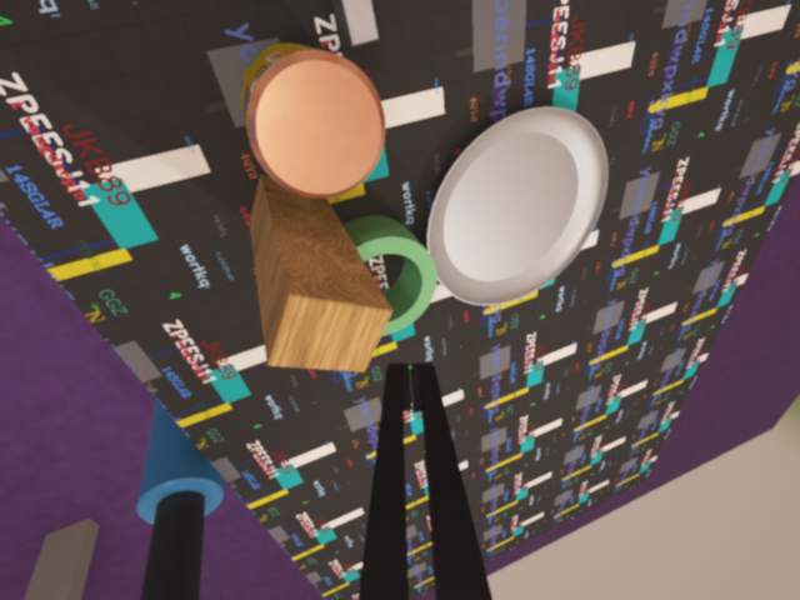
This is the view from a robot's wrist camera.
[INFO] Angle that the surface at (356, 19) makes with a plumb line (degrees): 90 degrees
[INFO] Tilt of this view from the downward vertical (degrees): 40 degrees
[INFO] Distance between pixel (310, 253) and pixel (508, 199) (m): 0.259 m
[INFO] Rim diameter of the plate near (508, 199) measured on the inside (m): 0.211 m
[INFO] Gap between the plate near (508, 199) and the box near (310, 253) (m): 0.098 m
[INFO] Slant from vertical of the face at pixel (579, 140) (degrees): 67 degrees
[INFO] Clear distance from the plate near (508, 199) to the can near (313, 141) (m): 0.100 m
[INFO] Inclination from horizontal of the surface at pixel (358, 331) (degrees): 0 degrees
